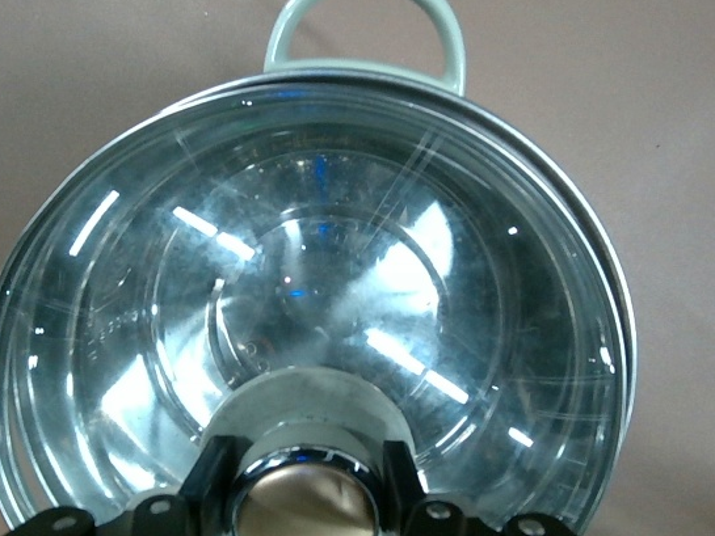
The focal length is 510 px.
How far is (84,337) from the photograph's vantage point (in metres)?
0.191

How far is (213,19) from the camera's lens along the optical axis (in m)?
0.284

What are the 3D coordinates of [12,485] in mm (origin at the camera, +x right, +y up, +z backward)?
(-121, -76, -169)

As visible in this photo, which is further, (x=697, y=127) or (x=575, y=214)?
(x=697, y=127)

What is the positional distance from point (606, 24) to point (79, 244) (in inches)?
11.73

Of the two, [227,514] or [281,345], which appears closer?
[227,514]

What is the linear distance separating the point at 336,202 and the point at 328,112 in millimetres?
41

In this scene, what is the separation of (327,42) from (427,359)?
18.7 centimetres

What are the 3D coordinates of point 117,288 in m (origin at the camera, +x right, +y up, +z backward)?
(-0.094, -0.008, -0.196)

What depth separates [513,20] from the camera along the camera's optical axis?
0.964 feet

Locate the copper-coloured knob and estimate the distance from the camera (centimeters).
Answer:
(307, 523), 12.8 centimeters

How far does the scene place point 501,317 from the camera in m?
0.209

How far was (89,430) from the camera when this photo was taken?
19.2 centimetres

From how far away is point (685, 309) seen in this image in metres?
0.334

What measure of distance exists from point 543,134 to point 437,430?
18.8 cm

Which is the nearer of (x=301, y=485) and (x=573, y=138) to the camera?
(x=301, y=485)

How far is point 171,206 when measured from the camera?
0.638ft

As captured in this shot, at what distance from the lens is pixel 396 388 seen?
0.718 ft
